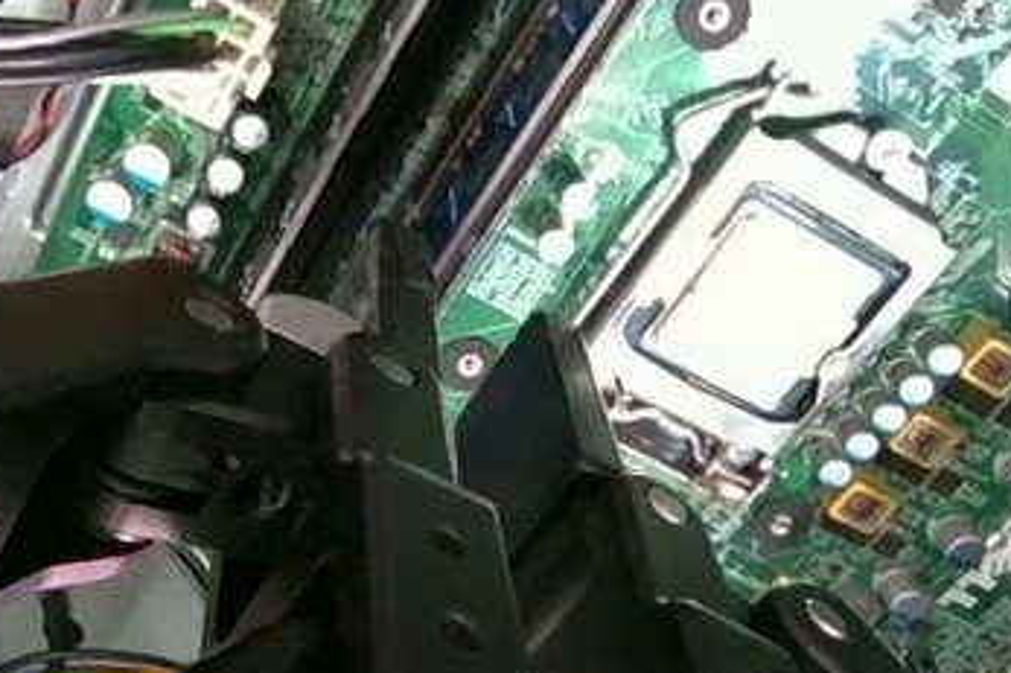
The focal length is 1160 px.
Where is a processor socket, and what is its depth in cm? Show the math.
Position in the image: (767, 281)
Edges: (652, 409), (862, 167)
Size in the image = sqrt((862 - 652)^2 + (409 - 167)^2) = 320 px
True size ≈ 5.6 cm
Depth = focal length * true size / size in the image = 1160 * 5.6 / 320 = 20.3 cm
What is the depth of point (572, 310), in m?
0.212
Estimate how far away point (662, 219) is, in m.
0.201
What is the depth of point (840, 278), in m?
0.203
